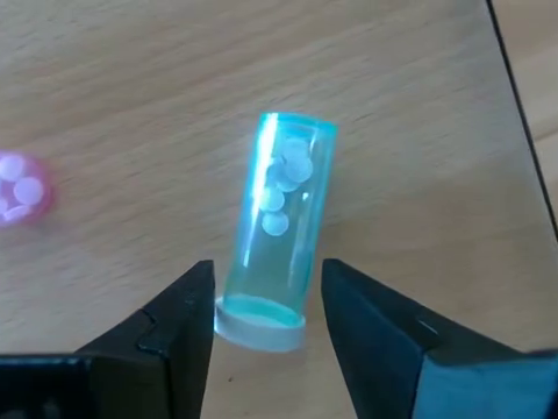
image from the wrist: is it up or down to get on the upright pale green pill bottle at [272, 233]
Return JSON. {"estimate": "up"}
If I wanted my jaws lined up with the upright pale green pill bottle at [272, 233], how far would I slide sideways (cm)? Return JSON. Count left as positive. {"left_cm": 0.1}
